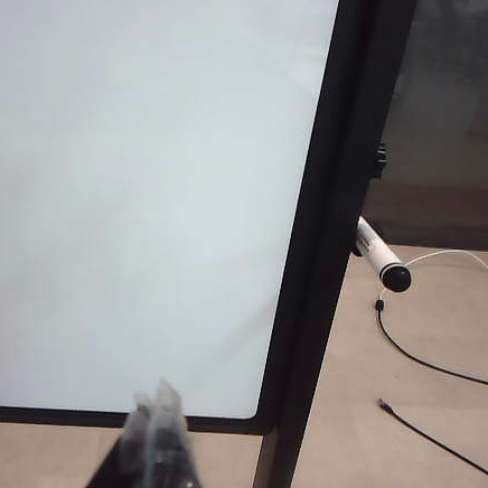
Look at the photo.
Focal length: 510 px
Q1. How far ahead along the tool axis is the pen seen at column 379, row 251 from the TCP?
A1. 17.9 centimeters

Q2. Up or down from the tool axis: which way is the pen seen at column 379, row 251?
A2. down

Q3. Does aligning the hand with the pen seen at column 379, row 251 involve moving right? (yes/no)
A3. yes

